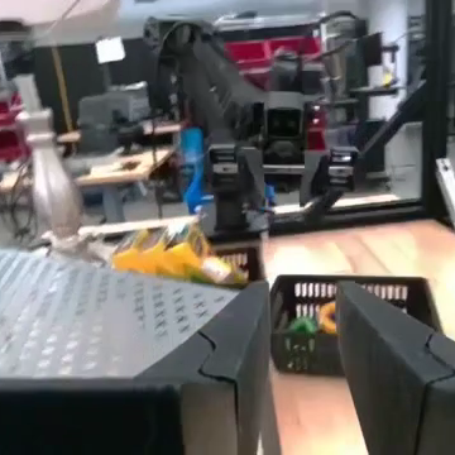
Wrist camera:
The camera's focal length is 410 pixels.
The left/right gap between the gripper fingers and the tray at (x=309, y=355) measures 24 millimetres to the right.
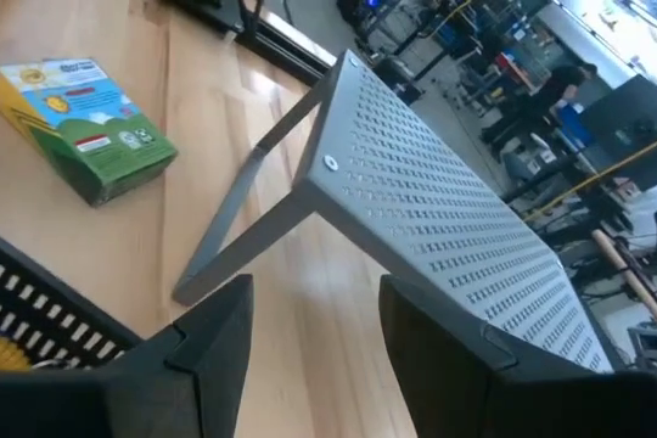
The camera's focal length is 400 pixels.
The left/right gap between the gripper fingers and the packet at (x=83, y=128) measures 141 millimetres to the left.
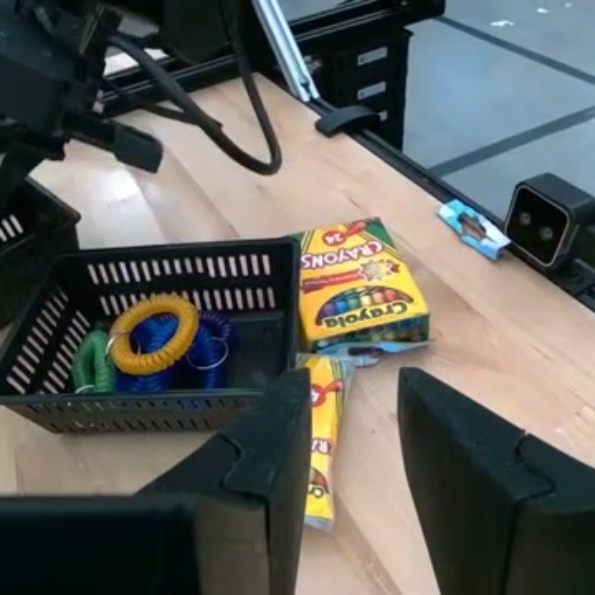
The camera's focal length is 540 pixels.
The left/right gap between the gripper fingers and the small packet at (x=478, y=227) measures 112 millimetres to the right.
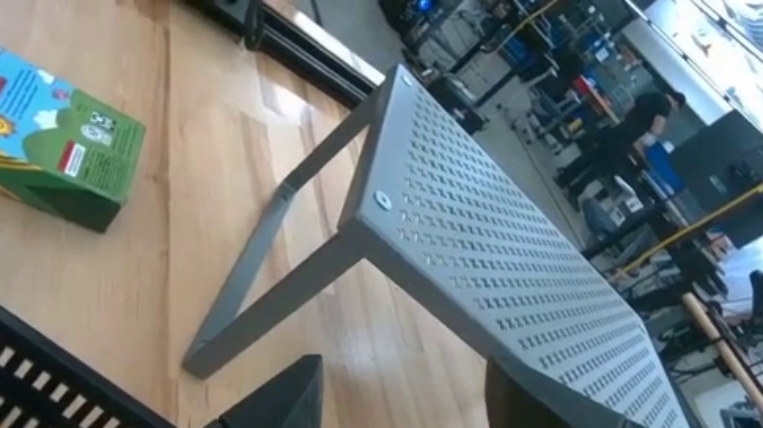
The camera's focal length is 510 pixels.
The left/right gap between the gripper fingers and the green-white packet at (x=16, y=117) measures 179 millimetres to the left.
